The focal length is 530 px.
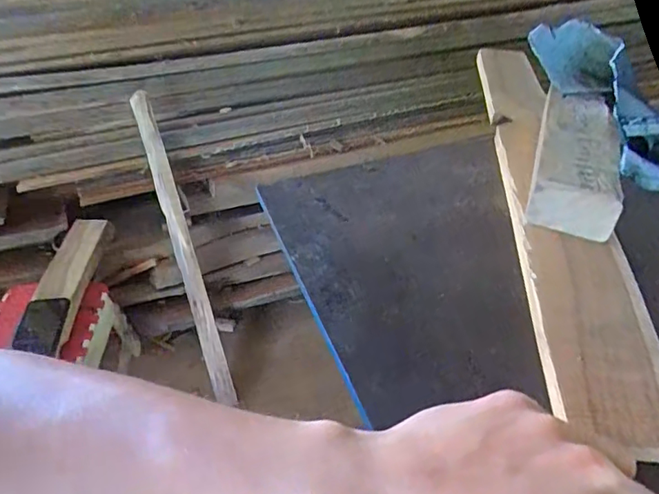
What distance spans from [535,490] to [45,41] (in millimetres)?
1361

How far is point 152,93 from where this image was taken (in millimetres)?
1181

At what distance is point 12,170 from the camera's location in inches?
47.94

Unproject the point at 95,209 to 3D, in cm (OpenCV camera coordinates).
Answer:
(-55.4, -8.9, 124.4)

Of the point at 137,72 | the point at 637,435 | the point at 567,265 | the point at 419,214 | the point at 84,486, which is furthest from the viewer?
the point at 137,72

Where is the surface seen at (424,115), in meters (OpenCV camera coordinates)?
(0.237, -0.330, 1.317)

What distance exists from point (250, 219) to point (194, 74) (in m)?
0.36

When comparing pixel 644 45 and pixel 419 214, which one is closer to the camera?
pixel 419 214

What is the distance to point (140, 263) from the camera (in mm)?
1208

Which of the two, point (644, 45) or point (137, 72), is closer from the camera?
point (644, 45)

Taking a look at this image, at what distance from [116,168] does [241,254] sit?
0.34m

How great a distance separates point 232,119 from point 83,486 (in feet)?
3.77

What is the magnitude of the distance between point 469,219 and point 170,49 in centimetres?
102.5

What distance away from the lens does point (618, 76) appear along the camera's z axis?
44.9cm

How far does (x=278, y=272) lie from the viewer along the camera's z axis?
49.27 inches

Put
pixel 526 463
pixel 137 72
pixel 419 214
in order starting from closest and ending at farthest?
pixel 526 463 → pixel 419 214 → pixel 137 72

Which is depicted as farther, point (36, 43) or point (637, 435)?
point (36, 43)

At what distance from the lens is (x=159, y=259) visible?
1226 millimetres

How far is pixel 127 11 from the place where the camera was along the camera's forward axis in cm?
102.5

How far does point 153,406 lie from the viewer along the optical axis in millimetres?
232

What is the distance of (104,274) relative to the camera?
120.5cm

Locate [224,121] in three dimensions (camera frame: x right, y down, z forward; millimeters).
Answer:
(-258, -308, 1291)

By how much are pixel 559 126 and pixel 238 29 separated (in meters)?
1.01
